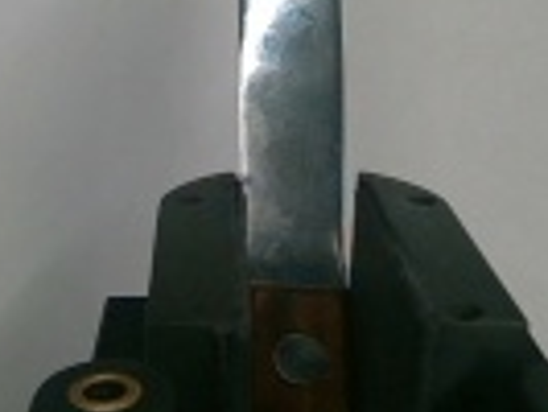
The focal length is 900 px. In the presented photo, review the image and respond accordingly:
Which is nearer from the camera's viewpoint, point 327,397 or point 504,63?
point 327,397

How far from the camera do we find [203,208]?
96 mm

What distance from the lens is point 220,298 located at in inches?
3.20

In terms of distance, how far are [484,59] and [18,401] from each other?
117 millimetres

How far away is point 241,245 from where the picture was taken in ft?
0.297

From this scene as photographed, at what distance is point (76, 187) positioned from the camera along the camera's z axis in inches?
6.19

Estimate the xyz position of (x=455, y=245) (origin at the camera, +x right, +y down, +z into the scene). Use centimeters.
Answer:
(1.8, 0.4, 9.1)

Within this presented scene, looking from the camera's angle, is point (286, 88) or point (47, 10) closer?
point (286, 88)

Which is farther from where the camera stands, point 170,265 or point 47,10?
point 47,10

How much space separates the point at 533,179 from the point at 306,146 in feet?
0.303

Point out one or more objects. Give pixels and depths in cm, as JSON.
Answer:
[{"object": "table knife", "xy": [290, 30], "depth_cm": 10.8}]

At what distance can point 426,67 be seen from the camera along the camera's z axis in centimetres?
18.7

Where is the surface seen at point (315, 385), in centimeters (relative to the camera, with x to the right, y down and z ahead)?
(0.4, 1.7, 8.7)

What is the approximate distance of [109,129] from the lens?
164mm

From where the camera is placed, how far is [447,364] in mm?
77

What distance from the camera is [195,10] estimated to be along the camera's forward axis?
7.19 inches

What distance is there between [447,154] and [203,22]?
0.055m
